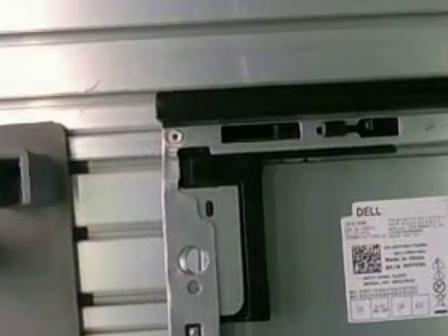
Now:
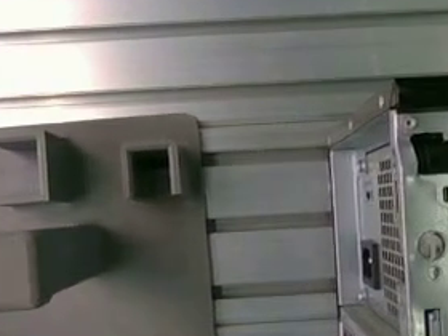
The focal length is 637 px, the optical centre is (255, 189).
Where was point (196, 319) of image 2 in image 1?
[59, 326]
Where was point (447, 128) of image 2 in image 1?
[214, 142]
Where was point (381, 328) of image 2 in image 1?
out of view
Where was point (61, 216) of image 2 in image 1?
out of view
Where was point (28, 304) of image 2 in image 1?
out of view
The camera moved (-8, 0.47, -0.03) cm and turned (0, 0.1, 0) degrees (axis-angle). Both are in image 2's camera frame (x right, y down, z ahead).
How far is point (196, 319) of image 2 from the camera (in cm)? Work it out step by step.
In image 1: (59, 326)
Lens distortion: small
Without the rotation = (59, 326) rotated by (0, -0.1, 0) degrees = (58, 326)
Disparity in x = 58 - 196 = -138 px
Pixels from centre = 58 - 255 = -197 px
Depth = (focal length * move right - pixels from centre * move ahead) / disparity = (637 * (-8) - (-197) * (-0.03)) / (-138) = (-5096 - 5.91) / (-138) = -5101.91 / (-138) = 37.0 cm
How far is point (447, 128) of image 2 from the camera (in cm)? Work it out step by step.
In image 1: (214, 142)
Lens distortion: small
Without the rotation = (214, 142) rotated by (0, -0.1, 0) degrees = (213, 142)
Disparity in x = 213 - 447 = -234 px
Pixels from centre = 213 - 255 = -42 px
Depth = (focal length * move right - pixels from centre * move ahead) / disparity = (637 * (-8) - (-42) * (-0.03)) / (-234) = (-5096 - 1.26) / (-234) = -5097.26 / (-234) = 21.8 cm
